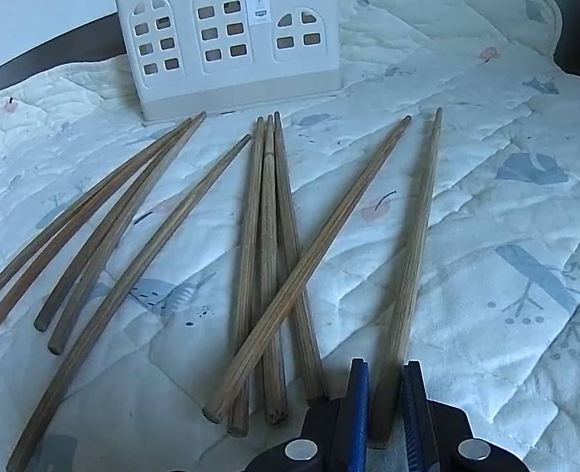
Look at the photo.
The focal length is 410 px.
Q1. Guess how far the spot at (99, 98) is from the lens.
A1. 18.0 in

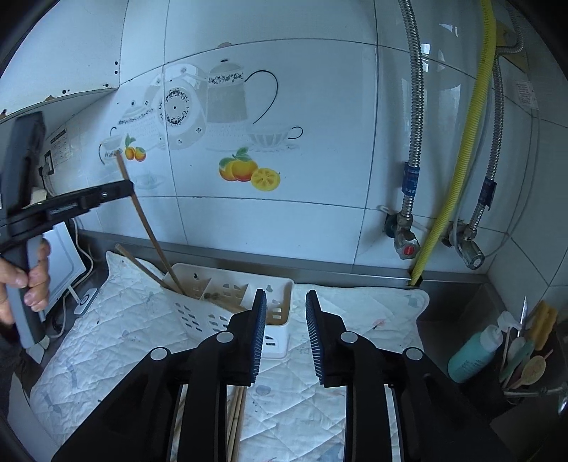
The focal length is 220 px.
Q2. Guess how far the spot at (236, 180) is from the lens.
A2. 13.1 in

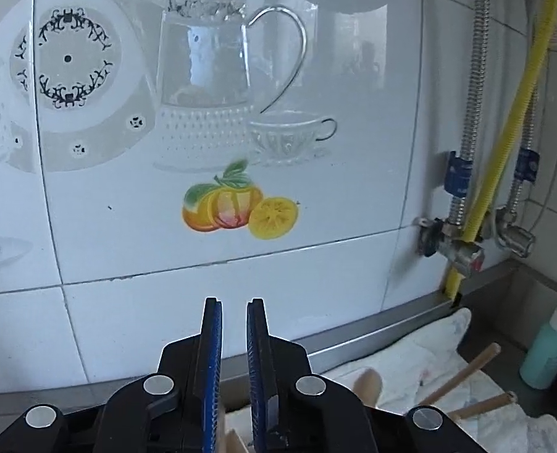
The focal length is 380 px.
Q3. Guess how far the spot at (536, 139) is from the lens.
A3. 19.8 in

